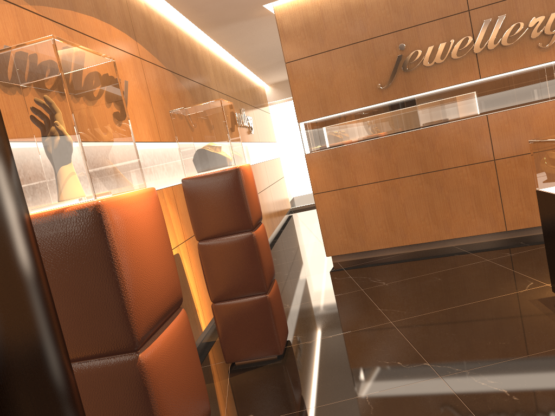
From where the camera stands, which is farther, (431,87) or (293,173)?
(293,173)

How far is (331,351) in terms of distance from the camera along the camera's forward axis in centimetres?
360

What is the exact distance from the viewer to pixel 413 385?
2.88 m

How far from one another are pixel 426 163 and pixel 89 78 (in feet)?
15.4

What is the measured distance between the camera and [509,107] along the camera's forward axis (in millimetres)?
5294

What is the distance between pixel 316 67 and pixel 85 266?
488 cm

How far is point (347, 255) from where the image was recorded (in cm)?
618

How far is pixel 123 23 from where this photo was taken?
399 centimetres

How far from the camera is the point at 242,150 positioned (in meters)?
3.86

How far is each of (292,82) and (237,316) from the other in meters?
3.36

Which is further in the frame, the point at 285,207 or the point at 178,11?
the point at 285,207

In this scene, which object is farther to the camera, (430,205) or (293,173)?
(293,173)

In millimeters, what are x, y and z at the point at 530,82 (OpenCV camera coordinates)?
(2731, -1355, 5191)

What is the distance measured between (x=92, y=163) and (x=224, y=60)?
680 cm

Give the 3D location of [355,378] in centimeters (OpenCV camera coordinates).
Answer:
(50, 110, 312)

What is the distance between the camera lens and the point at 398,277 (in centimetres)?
502

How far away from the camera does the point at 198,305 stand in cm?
439

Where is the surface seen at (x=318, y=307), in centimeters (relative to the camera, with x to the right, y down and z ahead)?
(39, 96, 463)

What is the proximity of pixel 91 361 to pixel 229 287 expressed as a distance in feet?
6.89

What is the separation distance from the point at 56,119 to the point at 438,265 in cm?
447

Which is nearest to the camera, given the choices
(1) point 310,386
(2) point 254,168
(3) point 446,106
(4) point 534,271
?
(1) point 310,386

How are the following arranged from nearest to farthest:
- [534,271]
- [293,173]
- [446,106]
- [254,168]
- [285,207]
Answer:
[534,271], [446,106], [254,168], [285,207], [293,173]

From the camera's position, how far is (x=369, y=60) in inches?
222
